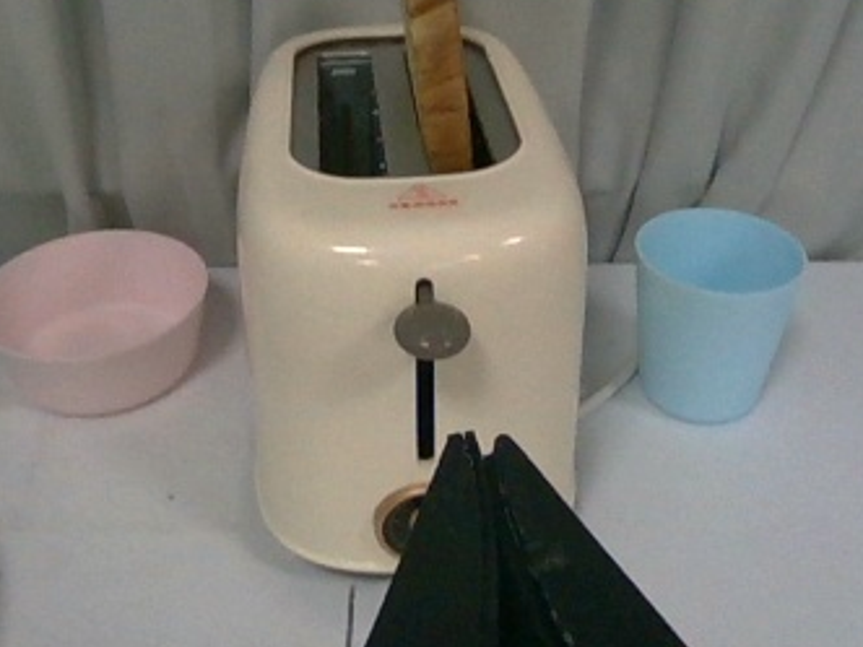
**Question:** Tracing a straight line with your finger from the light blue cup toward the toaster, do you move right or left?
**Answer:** left

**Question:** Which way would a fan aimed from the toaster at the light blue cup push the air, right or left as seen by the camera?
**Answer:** right

